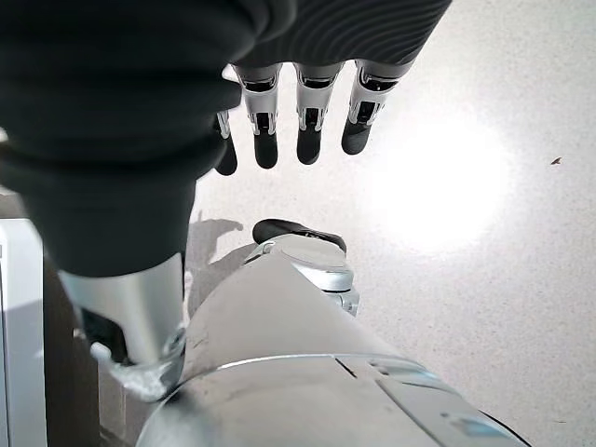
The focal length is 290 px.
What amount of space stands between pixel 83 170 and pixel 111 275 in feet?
0.07

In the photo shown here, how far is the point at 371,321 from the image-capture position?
61.8 cm

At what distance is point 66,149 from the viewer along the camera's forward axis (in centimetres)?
4.5

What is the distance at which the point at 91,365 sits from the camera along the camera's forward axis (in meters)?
0.69

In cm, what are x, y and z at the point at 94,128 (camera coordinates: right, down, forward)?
(-3.0, -1.5, 4.4)

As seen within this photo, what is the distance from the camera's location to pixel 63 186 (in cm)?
4.6

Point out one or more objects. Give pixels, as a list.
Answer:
- floor (466, 186)

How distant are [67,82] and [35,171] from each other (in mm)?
16

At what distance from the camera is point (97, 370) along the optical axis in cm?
70.4

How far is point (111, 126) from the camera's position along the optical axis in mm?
44

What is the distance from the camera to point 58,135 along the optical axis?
4.3cm

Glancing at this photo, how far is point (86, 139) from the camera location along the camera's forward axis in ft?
0.14

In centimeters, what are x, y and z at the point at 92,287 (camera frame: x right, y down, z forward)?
(-4.1, 1.2, 5.9)
